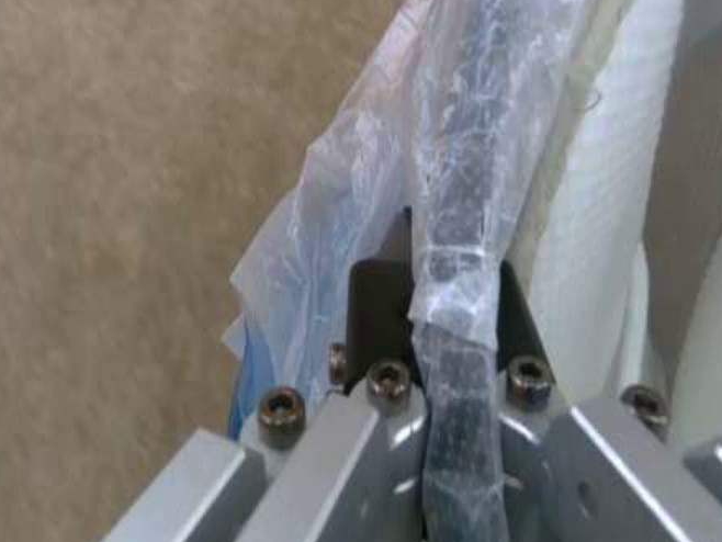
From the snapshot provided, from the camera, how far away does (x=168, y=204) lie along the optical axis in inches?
14.52

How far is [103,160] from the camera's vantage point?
37.1 cm

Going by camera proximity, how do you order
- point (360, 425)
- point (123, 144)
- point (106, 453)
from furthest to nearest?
1. point (123, 144)
2. point (106, 453)
3. point (360, 425)

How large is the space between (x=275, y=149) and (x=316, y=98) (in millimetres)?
44

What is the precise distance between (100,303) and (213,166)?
100mm

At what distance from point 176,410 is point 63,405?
0.067 metres

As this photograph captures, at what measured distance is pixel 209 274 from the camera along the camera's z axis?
0.362m

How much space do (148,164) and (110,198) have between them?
1.19 inches

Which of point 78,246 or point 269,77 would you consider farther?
point 269,77

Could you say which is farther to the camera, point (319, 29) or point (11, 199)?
point (319, 29)

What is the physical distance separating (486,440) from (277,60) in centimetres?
34.7

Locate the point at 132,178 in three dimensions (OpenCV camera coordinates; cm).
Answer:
(-15.6, -4.8, 37.0)

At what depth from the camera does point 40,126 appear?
37.1 centimetres

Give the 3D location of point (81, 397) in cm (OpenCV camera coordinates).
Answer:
(-17.2, 5.9, 33.6)

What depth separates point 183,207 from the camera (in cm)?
37.0

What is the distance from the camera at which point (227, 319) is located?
0.357 meters

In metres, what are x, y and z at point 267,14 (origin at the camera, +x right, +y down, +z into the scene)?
(-0.071, -0.148, 0.411)

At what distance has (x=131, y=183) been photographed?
0.369m

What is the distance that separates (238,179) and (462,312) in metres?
0.302

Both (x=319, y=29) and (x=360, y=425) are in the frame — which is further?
(x=319, y=29)

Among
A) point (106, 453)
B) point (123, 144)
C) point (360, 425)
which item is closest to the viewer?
point (360, 425)

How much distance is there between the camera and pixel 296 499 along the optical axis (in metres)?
0.073

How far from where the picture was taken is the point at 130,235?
1.185 feet
